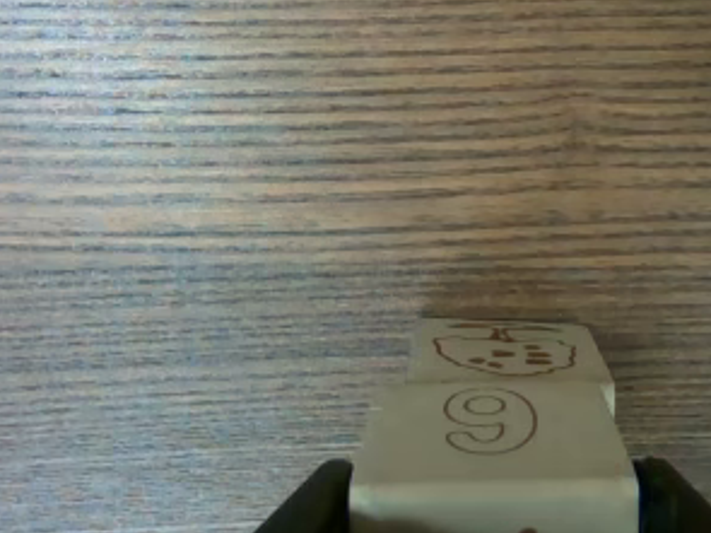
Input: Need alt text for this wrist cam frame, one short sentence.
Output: A gripper holds a pale block marked with a digit, near a wood-grain surface.
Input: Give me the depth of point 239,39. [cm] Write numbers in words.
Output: thirteen centimetres
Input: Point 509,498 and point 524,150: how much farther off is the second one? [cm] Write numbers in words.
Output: five centimetres
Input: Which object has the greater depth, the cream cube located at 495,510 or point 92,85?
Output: point 92,85
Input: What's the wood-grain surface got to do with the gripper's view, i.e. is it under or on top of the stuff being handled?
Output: under it
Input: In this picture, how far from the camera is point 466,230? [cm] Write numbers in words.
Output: fourteen centimetres
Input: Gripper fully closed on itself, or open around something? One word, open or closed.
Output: Open
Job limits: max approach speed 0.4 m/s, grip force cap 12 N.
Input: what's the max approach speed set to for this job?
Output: The max approach speed is 0.4 m/s.
